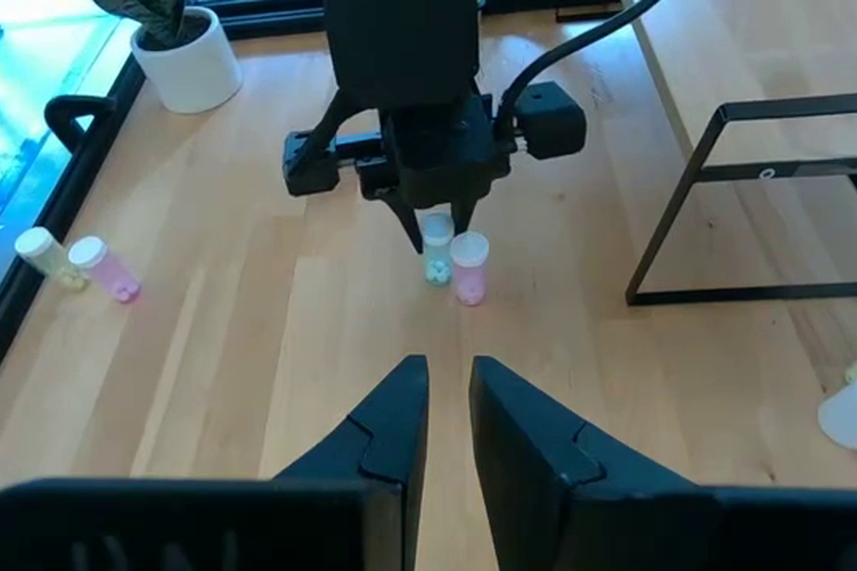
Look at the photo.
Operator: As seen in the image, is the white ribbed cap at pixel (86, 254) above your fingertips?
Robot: yes
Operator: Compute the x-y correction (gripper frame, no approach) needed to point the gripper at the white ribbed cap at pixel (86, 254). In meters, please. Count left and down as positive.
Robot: +0.260, +0.054
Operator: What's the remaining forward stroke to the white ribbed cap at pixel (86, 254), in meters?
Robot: 0.289
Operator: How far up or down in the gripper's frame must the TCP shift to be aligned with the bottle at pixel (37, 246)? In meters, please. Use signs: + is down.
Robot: +0.051
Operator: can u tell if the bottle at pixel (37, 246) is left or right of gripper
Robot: left
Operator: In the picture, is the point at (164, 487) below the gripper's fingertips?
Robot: yes
